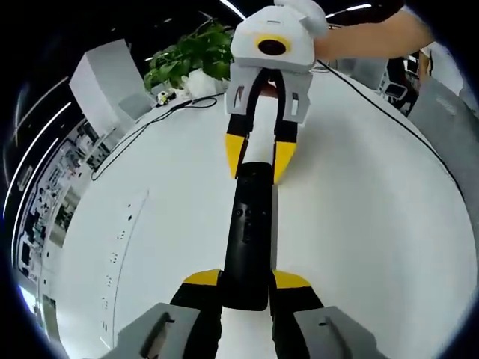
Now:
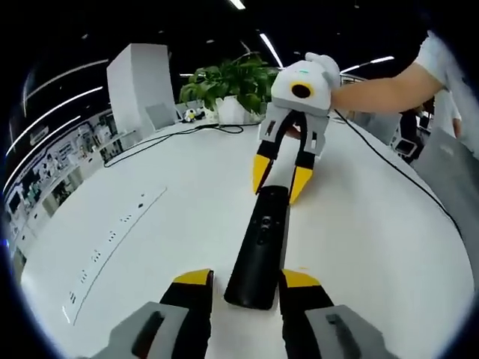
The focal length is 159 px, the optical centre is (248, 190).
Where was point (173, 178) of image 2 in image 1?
[154, 176]
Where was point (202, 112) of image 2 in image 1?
[173, 92]
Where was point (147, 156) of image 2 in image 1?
[128, 156]
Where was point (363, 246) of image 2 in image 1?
[363, 225]
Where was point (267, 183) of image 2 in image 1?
[247, 159]
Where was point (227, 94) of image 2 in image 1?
[191, 69]
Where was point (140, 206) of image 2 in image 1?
[129, 218]
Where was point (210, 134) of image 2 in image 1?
[183, 114]
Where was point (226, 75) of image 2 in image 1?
[185, 50]
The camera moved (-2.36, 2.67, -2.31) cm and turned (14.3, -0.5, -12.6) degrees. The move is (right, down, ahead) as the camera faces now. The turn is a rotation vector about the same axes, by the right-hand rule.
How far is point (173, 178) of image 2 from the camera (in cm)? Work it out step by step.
In image 1: (154, 176)
Lens distortion: too large to triangulate
Depth by eye ≈ 29.8 cm
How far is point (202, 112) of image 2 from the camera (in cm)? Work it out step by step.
In image 1: (173, 92)
Lens distortion: too large to triangulate
Depth by eye ≈ 89.7 cm
